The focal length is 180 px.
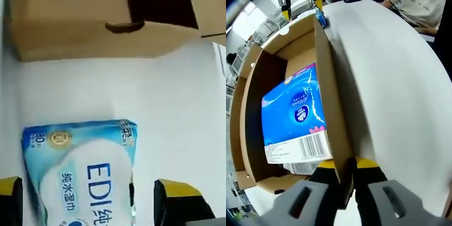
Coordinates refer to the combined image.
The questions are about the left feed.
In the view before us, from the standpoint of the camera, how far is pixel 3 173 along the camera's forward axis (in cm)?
16.6

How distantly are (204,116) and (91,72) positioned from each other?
0.192m

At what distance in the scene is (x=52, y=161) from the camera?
0.124 meters

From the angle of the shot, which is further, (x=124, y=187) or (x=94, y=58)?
(x=94, y=58)

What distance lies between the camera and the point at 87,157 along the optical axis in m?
0.127

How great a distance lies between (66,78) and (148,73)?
0.103 metres

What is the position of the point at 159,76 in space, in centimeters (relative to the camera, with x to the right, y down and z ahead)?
(6.3, -4.8, 23.0)

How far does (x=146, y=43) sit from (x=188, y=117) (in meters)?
0.142

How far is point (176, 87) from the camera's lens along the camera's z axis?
240mm

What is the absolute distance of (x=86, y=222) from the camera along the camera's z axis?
0.420ft

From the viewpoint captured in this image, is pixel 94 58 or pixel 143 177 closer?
pixel 94 58

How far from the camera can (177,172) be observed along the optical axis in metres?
0.246

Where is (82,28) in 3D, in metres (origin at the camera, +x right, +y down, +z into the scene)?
(-0.019, -0.058, 0.111)

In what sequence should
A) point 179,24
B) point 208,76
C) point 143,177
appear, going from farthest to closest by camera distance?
point 208,76 → point 143,177 → point 179,24

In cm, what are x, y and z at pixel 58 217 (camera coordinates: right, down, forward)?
(-3.9, 8.6, 12.2)

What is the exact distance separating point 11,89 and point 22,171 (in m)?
0.093

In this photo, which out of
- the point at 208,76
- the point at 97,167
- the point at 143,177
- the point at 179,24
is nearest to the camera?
the point at 97,167

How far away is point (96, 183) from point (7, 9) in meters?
0.213

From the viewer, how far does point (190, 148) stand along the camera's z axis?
25.3 cm

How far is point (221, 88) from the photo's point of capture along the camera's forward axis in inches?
11.00

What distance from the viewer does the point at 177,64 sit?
241 millimetres

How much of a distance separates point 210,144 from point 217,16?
200 mm

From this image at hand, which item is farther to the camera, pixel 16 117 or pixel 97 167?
pixel 16 117
